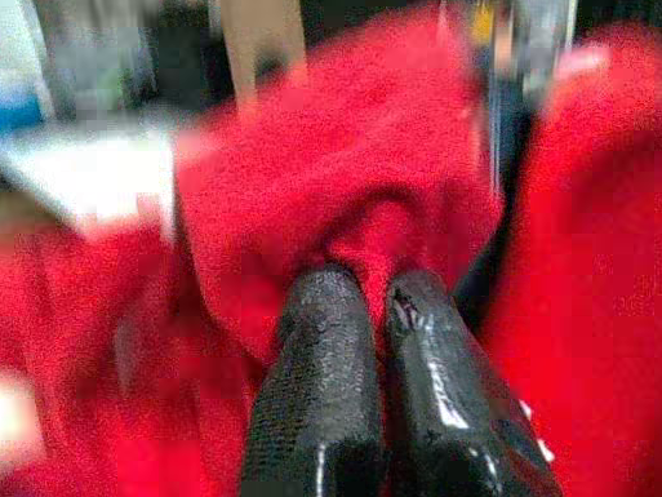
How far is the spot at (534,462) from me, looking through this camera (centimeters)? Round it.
6 cm
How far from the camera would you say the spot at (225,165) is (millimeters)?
107 mm
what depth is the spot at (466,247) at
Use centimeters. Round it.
10 cm
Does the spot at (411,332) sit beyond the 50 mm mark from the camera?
yes
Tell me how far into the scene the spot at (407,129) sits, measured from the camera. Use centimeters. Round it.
10 cm
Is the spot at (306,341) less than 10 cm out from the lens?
yes
